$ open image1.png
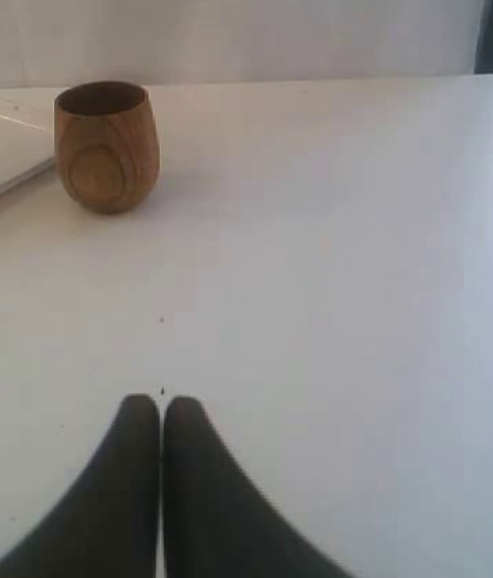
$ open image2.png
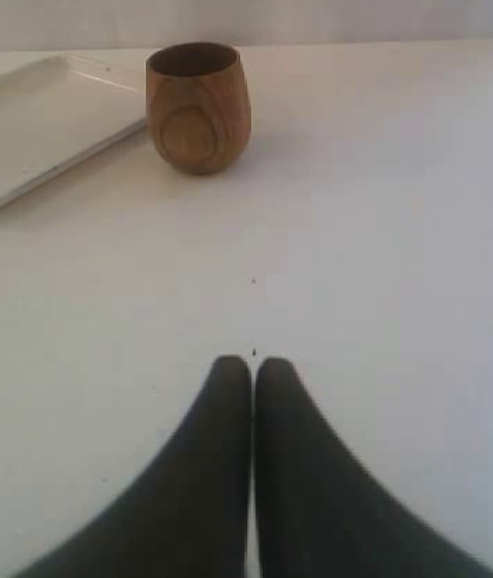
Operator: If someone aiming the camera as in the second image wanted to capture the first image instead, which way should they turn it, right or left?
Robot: right
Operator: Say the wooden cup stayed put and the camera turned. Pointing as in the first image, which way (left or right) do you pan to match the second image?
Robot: left
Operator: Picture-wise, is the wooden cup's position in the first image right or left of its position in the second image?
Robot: left
